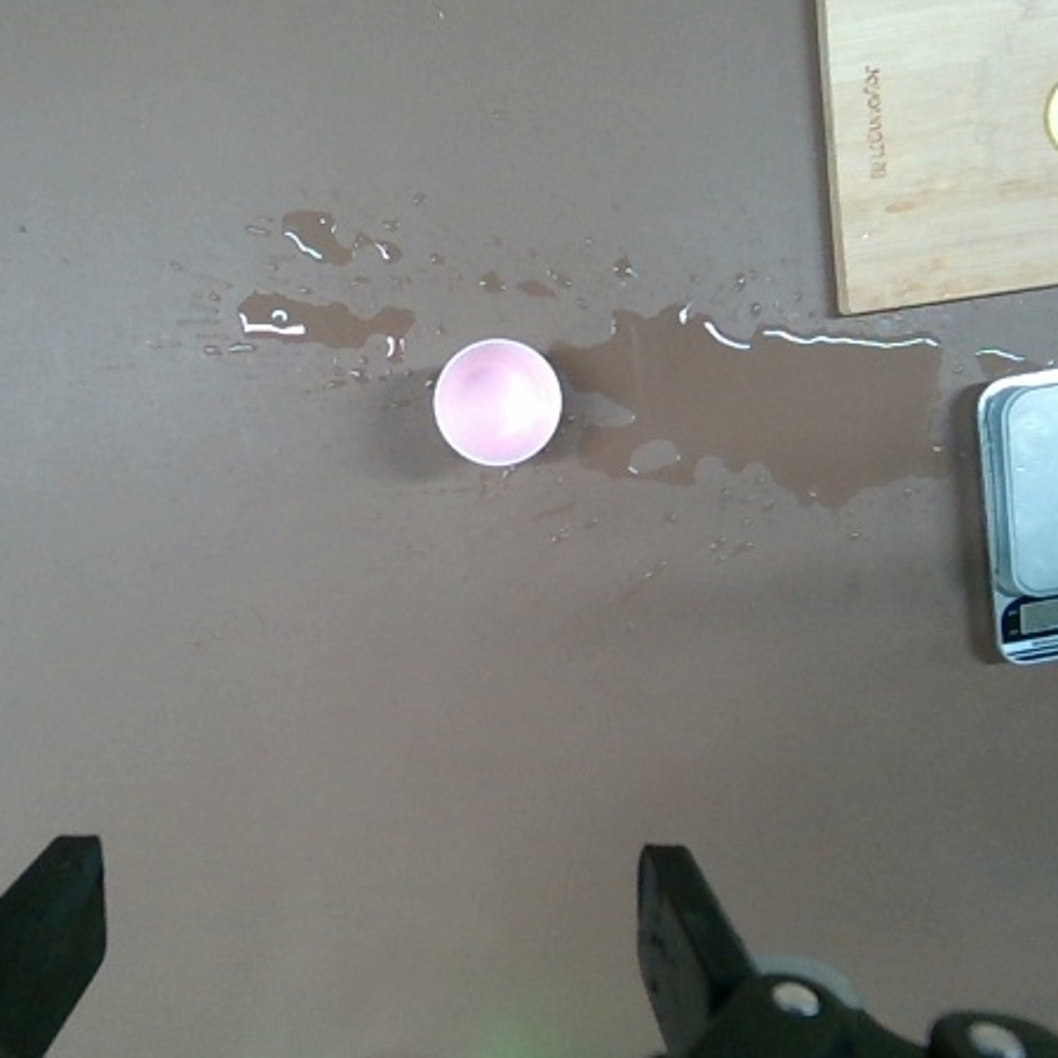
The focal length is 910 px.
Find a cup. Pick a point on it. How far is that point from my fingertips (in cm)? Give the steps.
Where the fingertips would meet: at (373, 895), depth ≈ 16.4 cm
Cup: at (497, 403), depth ≈ 56.8 cm
Ahead = object depth − fingertip depth = 56.8 − 16.4 = 40.4 cm
Right of the fingertips ≈ 5.2 cm
Down from the fingertips ≈ -15.4 cm
Distance = √(ahead² + right² + down²) = √(40.4² + 5.2² + (-15.4)²) = 43.5 cm
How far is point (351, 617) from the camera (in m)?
0.663
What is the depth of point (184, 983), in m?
0.713
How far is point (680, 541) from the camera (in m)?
0.652
